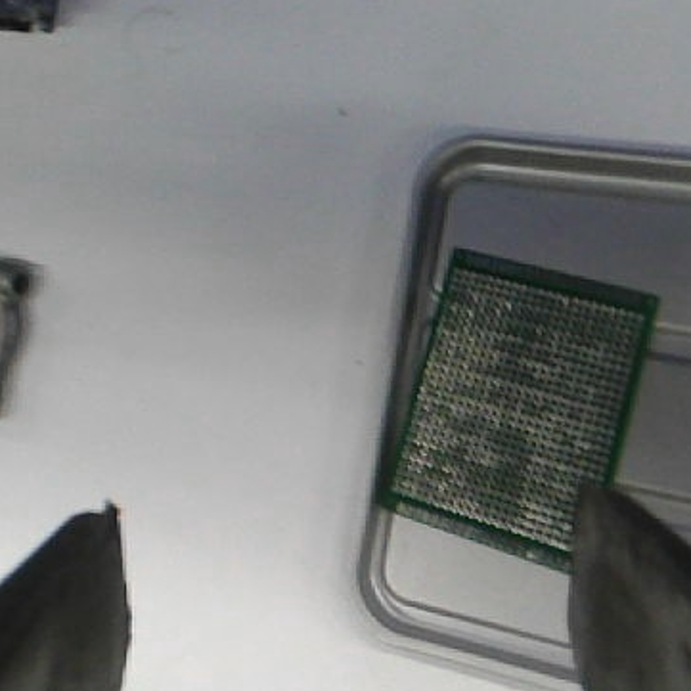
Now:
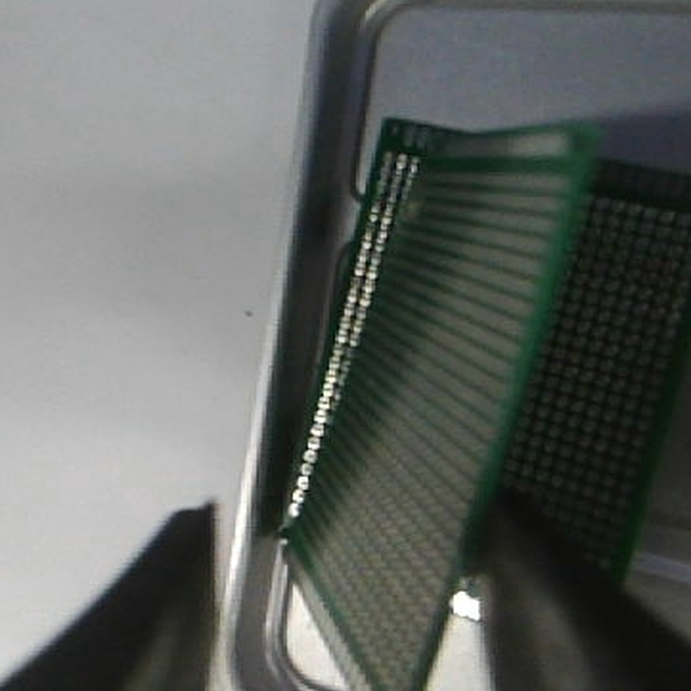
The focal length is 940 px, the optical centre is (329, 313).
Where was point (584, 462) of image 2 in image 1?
[577, 454]
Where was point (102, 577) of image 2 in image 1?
[248, 537]
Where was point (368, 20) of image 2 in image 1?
[442, 187]
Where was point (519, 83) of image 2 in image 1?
[535, 231]
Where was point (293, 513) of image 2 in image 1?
[392, 487]
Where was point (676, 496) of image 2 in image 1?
[627, 472]
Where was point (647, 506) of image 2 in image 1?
[611, 477]
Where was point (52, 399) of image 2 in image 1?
[213, 418]
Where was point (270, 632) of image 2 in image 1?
[373, 565]
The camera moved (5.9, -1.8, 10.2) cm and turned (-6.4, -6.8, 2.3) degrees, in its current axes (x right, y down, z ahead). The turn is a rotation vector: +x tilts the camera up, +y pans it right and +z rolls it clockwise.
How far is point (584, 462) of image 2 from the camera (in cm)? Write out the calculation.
In image 1: (577, 454)
Lens distortion: small
Corrected for the turn = (577, 454) rotated by (6.4, 6.8, -2.3) degrees = (701, 339)
Parallax in y = 339 − 462 = -123 px
Pixels from centre = 339 − 313 = 26 px
Depth = (focal length × move down − pixels from centre × move ahead) / parallax = (940 × (-1.8) − 26 × 10.2) / (-123) = (-1692 − 265.2) / (-123) = -1957.2 / (-123) = 15.9 cm
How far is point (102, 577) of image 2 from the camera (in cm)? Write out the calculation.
In image 1: (248, 537)
Lens distortion: small
Corrected for the turn = (248, 537) rotated by (6.4, 6.8, -2.3) degrees = (367, 429)
Parallax in x = 367 − 102 = 265 px
Pixels from centre = 367 − 329 = 38 px
Depth = (focal length × move right − pixels from centre × move ahead) / parallax = (940 × 5.9 − 38 × 10.2) / 265 = (5546 − 387.6) / 265 = 5158.4 / 265 = 19.5 cm
